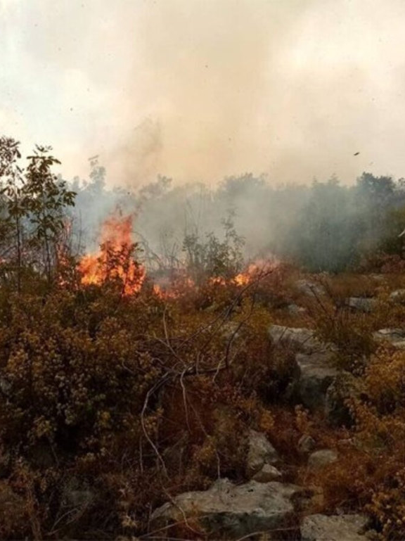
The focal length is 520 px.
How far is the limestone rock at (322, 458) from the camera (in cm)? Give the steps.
Edges: (307, 463), (337, 453)
True span ~ 38.7 cm
Apparent span = sqrt((337 - 307)**2 + (463 - 453)**2) = 32 px
Depth = focal length * true span / apparent span = 520 * 38.7 / 32 = 628.9 cm
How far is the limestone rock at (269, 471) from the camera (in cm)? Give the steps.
Edges: (252, 476), (282, 476)
True span ~ 34.1 cm
Apparent span = 282 - 252 = 30 px
Depth = focal length * true span / apparent span = 520 * 34.1 / 30 = 591.1 cm
